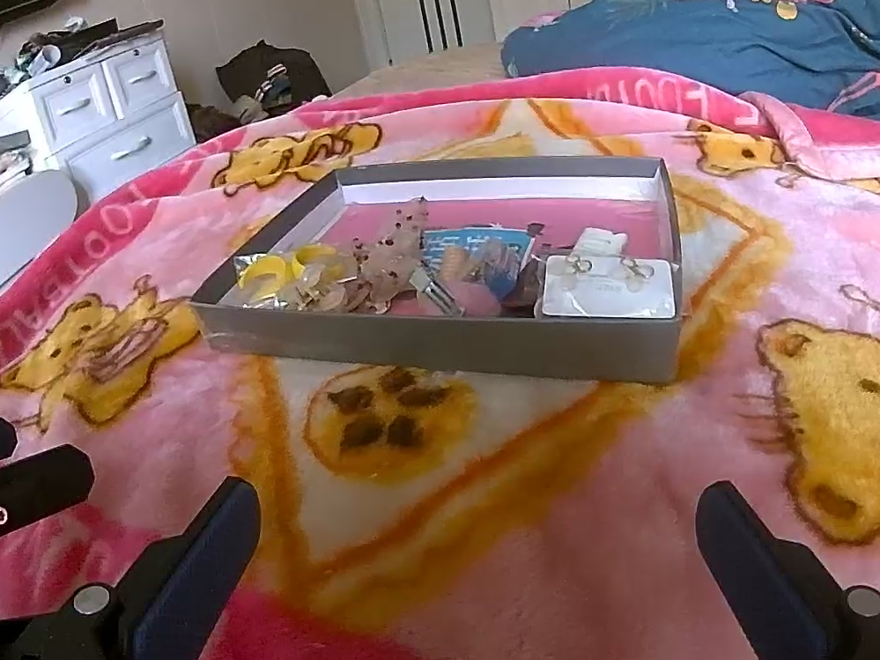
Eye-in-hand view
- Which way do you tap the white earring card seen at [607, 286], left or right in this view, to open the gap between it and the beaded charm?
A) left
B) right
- B)
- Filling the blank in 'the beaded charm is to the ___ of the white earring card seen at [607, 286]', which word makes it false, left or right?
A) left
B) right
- B)
